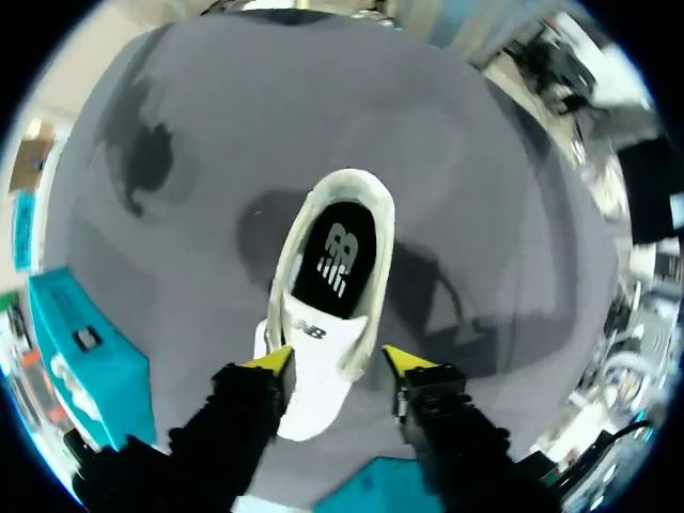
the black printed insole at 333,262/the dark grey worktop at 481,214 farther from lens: The dark grey worktop
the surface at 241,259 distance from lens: 23.1 centimetres
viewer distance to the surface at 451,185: 23.1 centimetres
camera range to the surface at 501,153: 22.8 centimetres
